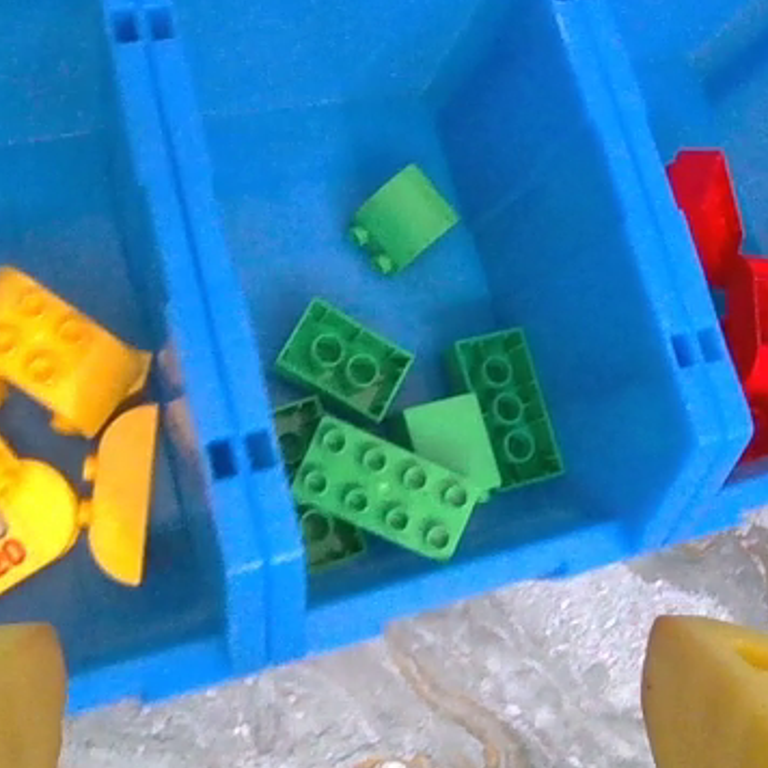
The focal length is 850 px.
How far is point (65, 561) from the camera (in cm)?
31.9
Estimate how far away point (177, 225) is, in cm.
24.8
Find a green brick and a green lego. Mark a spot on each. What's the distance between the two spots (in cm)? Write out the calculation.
Green brick: at (492, 365), depth ~ 36.0 cm
Green lego: at (339, 359), depth ~ 33.8 cm
Difference in the image plane ~ 6.5 cm
Depth difference = 36.0 - 33.8 = 2.2 cm
Distance = sqrt(difference in the image plane**2 + depth difference**2) = sqrt(6.5**2 + 2.2**2) = 6.9 cm
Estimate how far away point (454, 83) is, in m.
0.375
